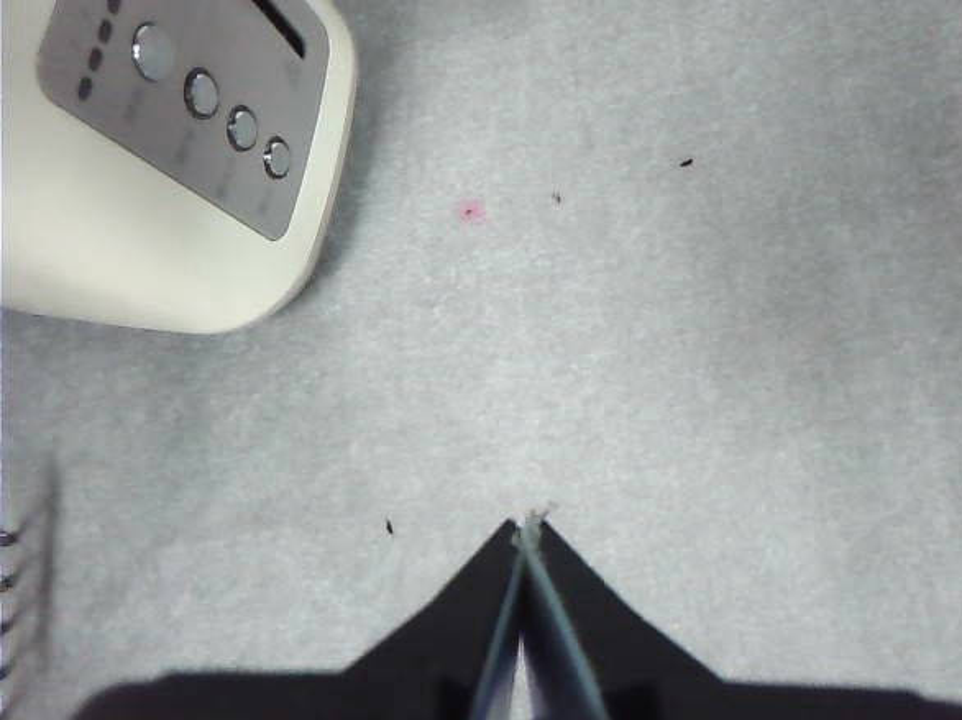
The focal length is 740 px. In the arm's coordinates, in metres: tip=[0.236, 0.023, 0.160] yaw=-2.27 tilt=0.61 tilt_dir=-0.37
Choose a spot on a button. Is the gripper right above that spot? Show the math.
Button: at (151, 45)
Where the gripper would land: (618, 538)
Offset right in the picture: about -0.105 m
Offset up in the picture: about 0.122 m
Picture right, in the arm's axes = (cos(yaw), sin(yaw)) = (cos(-2.27), sin(-2.27)) = (-0.644, -0.765)
Picture up, in the arm's axes = (-sin(yaw), cos(yaw)) = (0.765, -0.644)
Move = offset right * picture right + offset up * picture up = -0.105 * (-0.644, -0.765) + 0.122 * (0.765, -0.644) = (0.161, 0.002) m
Target = tip + move = (0.236, 0.023) + (0.161, 0.002) = (0.397, 0.025) m
Distance to move = sqrt(0.161^2 + 0.002^2) = 0.161 m
Lined up (within 0.02 m)? 0.161 >= 0.02, so no
